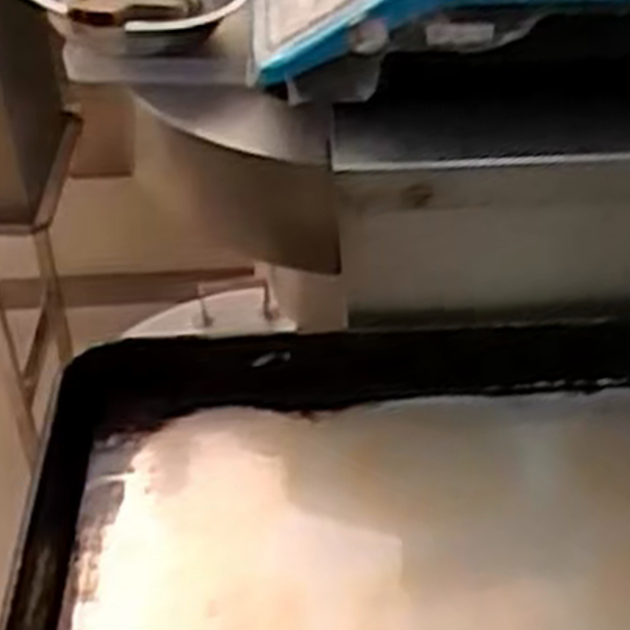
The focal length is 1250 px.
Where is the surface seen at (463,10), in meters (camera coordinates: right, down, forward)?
(0.088, -0.181, 0.735)

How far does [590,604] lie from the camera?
2.261 ft

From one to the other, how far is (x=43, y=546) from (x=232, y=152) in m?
0.272

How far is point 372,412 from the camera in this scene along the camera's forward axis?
2.709 ft

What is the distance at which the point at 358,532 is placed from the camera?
76.3cm

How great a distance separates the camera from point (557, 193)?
0.756m

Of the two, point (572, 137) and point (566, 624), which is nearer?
point (566, 624)

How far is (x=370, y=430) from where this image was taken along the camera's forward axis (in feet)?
2.685

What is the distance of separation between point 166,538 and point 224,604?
0.062 m

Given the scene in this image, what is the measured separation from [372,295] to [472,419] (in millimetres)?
106

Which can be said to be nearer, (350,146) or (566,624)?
(566,624)

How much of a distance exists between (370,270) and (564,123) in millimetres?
156

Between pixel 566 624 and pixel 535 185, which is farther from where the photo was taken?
pixel 535 185

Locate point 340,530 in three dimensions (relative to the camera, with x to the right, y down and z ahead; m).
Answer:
(0.016, 0.132, 0.765)

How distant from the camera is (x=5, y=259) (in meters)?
1.929

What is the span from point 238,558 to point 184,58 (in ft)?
1.124

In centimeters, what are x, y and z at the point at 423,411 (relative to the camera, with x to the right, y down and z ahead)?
(7.2, 6.4, 82.5)

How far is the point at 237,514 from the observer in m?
0.774

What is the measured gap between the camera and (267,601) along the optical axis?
0.721 meters

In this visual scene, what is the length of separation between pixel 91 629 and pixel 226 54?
40.5 cm

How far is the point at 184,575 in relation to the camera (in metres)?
0.734
